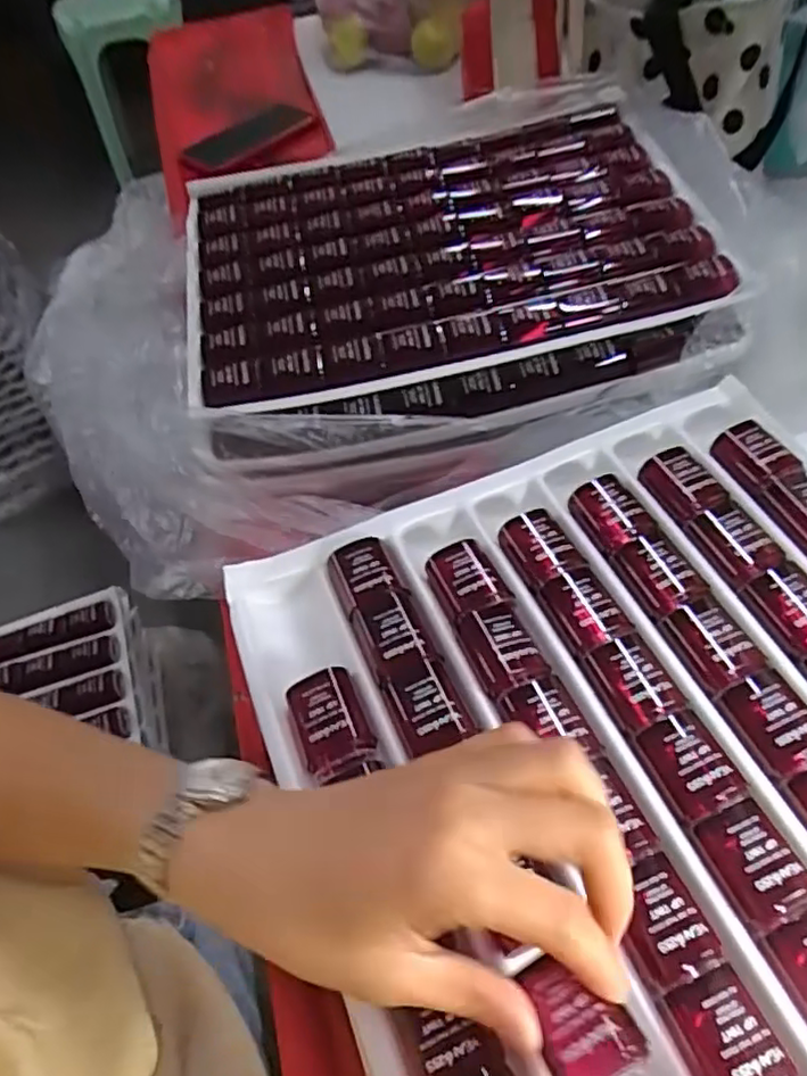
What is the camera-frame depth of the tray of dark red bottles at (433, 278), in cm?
55.7
